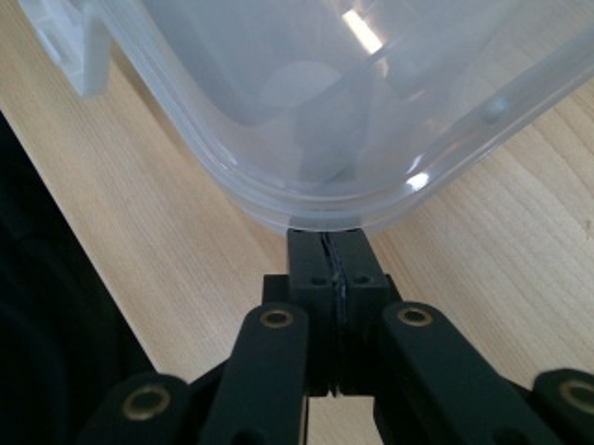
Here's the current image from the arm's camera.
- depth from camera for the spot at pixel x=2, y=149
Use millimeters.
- Along the camera's viewing axis, the spot at pixel x=2, y=149 is 298 millimeters out.
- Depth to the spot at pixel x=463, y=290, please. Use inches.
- Seen from the camera, the spot at pixel x=463, y=290 lies at a depth of 7.9 inches.
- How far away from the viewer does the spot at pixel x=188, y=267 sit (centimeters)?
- Along the camera's viewing axis, the spot at pixel x=188, y=267 is 21.4 centimeters out.
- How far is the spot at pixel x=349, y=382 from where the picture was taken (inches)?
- The spot at pixel x=349, y=382 sits 3.2 inches from the camera.
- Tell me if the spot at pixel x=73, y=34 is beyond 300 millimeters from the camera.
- no
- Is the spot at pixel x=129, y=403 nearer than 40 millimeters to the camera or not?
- no
